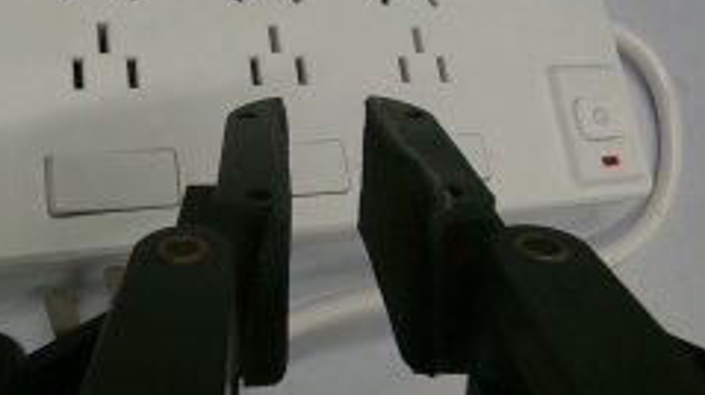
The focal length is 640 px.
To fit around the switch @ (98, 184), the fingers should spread 1.3 cm.
